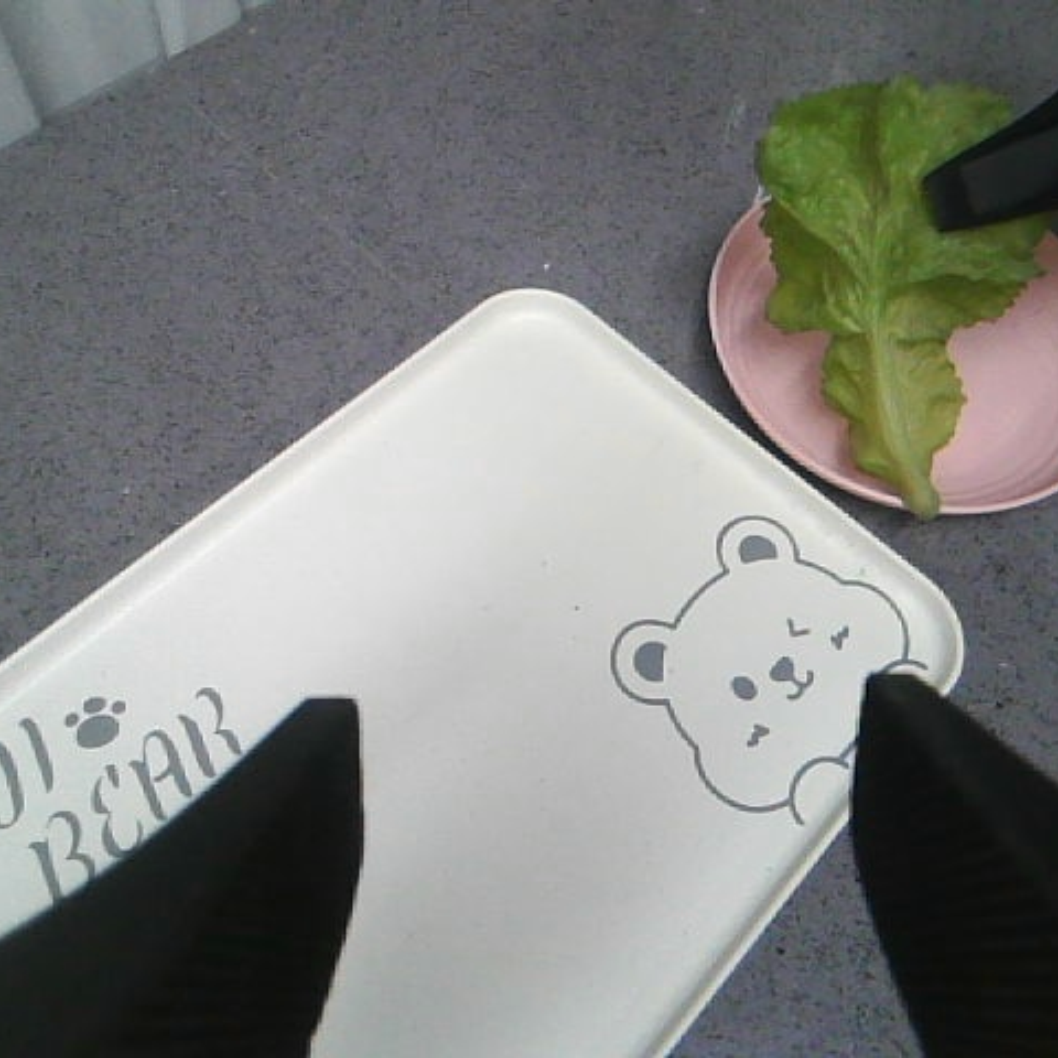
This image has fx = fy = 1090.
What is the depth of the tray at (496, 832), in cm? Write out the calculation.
True size ≈ 26.7 cm
Endpoints: (148, 556), (706, 998)
Size in pixels = √((706 - 148)² + (998 - 556)²) = 712 px
Distance from the camera = focal length · true size / size in pixels = 1090 · 26.7 / 712 = 40.9 cm
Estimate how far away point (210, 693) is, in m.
0.416
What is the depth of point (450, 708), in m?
0.423
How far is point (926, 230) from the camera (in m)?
0.431
